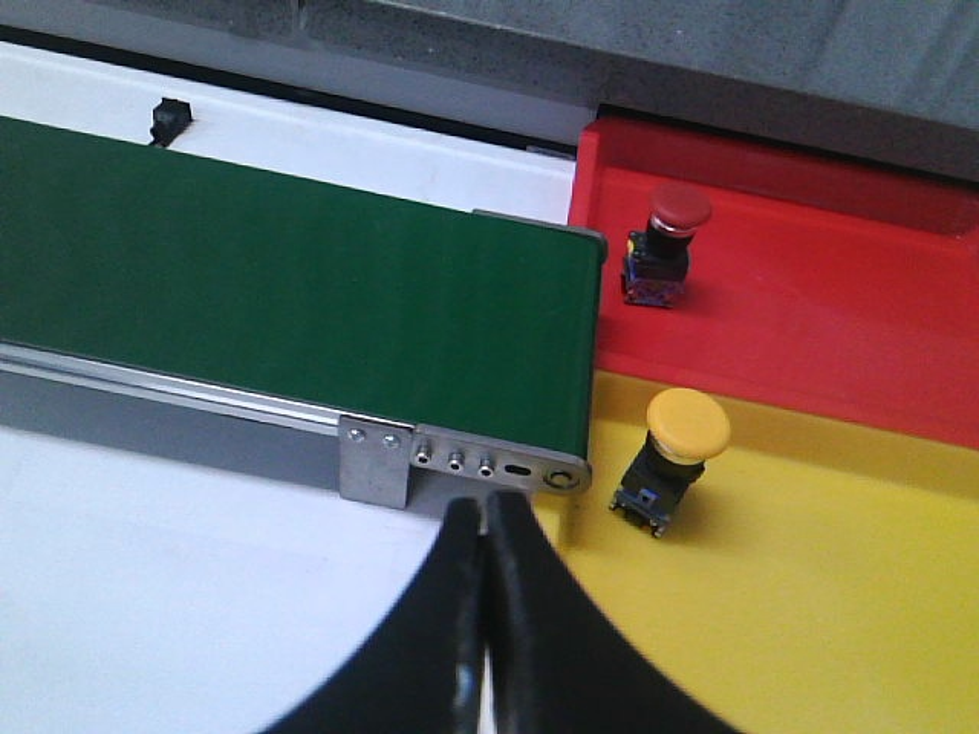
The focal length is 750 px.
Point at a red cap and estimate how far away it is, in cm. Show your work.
Location: (681, 205)
Edges: (652, 206), (710, 206)
Size in pixels = 710 - 652 = 58 px
Actual size ≈ 3.5 cm
Distance from the camera = focal length · actual size / size in pixels = 750 · 3.5 / 58 = 45.3 cm
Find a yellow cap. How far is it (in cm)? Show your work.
Location: (689, 424)
Edges: (671, 389), (706, 458)
Size in pixels = √((706 - 671)² + (458 - 389)²) = 77 px
Actual size ≈ 3.6 cm
Distance from the camera = focal length · actual size / size in pixels = 750 · 3.6 / 77 = 35.1 cm
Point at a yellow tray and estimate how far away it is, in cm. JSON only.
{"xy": [803, 597], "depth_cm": 37.1}
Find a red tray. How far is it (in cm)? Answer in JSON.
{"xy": [831, 302], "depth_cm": 51.8}
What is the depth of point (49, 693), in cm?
30.5
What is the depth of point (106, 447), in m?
0.38
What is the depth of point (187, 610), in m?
0.33
